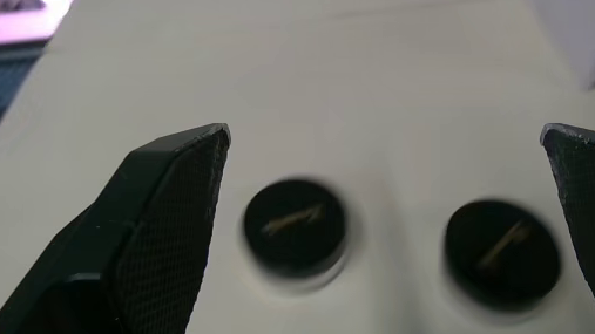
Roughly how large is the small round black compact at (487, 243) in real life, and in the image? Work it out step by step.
True size ≈ 5.0 cm
Edges: (456, 212), (542, 298)
Apparent size = sqrt((542 - 456)^2 + (298 - 212)^2) = 122 px
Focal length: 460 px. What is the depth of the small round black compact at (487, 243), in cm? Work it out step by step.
Distance from the camera = focal length * true size / apparent size = 460 * 5.0 / 122 = 18.9 cm
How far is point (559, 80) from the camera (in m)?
0.315
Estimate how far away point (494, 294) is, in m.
0.189
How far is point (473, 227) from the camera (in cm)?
21.1
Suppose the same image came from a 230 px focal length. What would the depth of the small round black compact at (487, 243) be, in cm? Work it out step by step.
Distance from the camera = focal length * true size / apparent size = 230 * 5.0 / 122 = 9.4 cm
